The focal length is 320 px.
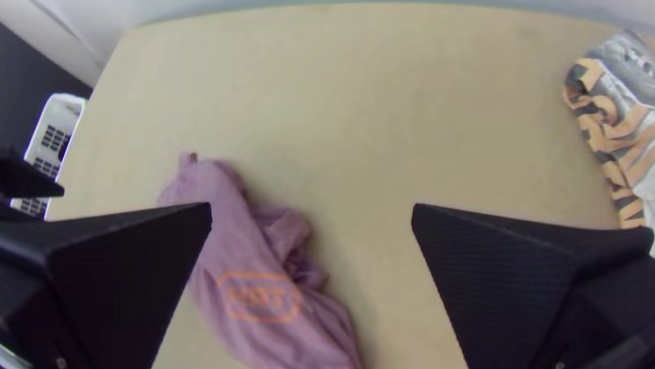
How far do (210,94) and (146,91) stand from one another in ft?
0.61

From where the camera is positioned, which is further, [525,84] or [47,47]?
[47,47]

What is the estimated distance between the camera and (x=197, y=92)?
480mm

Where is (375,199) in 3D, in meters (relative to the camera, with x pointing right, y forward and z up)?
(0.050, 0.338, -0.016)

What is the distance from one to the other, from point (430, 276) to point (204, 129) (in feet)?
1.18

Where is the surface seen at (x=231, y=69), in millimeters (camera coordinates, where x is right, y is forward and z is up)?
(-151, 467, 177)

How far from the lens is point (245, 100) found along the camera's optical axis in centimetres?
43.7

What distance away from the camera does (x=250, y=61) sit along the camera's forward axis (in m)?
0.46

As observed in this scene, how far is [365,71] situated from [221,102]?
8.58 inches

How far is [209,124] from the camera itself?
450 mm

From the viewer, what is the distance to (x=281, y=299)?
0.29m

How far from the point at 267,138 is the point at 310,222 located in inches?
4.96

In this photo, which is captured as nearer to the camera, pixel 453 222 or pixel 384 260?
pixel 453 222

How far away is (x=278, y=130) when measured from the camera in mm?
404

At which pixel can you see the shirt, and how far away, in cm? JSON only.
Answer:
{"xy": [237, 263], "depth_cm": 31.7}

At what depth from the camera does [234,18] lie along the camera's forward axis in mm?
506

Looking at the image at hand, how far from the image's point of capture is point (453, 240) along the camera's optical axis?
0.08m

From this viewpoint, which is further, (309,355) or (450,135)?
(450,135)
